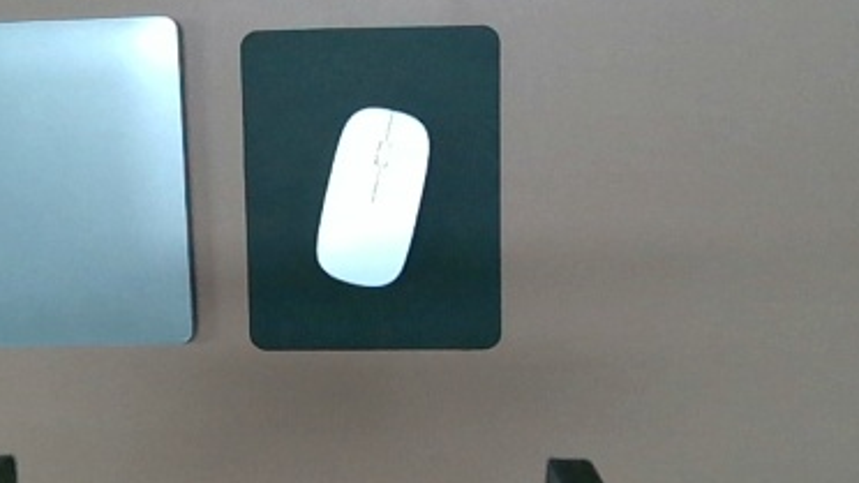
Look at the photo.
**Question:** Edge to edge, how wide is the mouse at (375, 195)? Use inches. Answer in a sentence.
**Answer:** I'd put it at 2.3 inches.

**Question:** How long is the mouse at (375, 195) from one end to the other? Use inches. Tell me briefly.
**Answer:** Probably 4.4 inches.

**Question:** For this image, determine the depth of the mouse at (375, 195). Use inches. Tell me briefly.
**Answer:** 21.9 inches or so.

